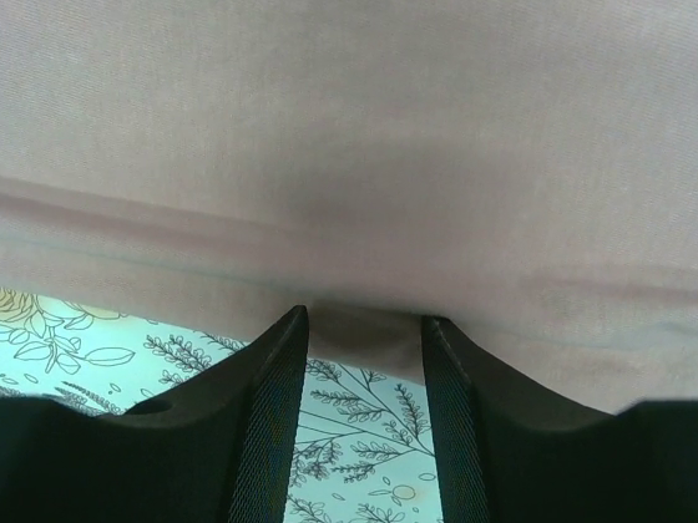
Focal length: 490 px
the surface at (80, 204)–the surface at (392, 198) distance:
0.09 m
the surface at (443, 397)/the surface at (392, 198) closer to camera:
the surface at (443, 397)
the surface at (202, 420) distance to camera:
0.07 m
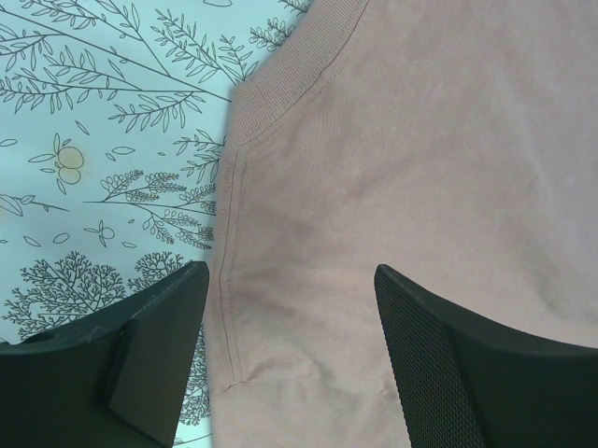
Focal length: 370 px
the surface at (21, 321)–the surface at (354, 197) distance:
0.17 m
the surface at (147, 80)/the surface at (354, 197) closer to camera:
the surface at (147, 80)
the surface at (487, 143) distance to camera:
0.20 m
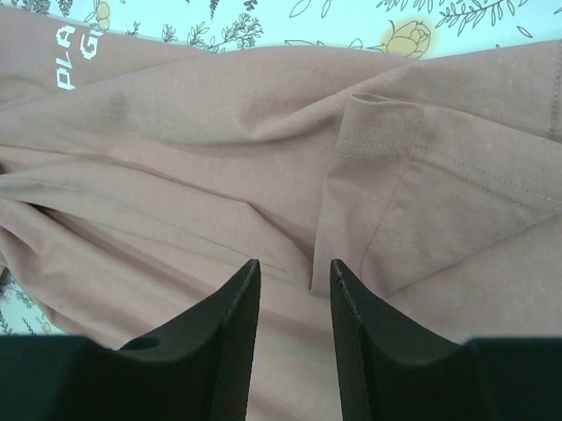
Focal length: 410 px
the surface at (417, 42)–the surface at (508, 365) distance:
0.17 m
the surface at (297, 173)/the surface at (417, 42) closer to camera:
the surface at (417, 42)
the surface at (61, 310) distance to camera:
0.28 m
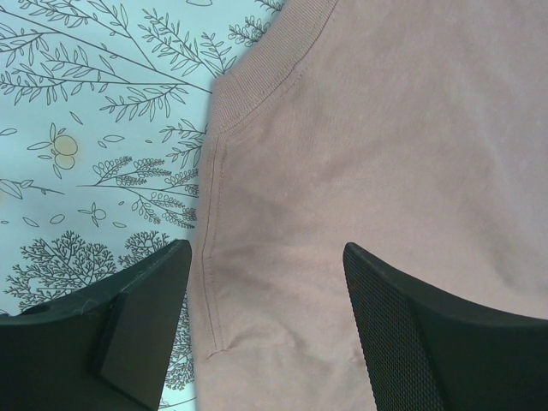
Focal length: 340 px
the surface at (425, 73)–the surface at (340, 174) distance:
0.07 m
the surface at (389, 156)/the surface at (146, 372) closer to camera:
the surface at (146, 372)
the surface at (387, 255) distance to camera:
0.22 m
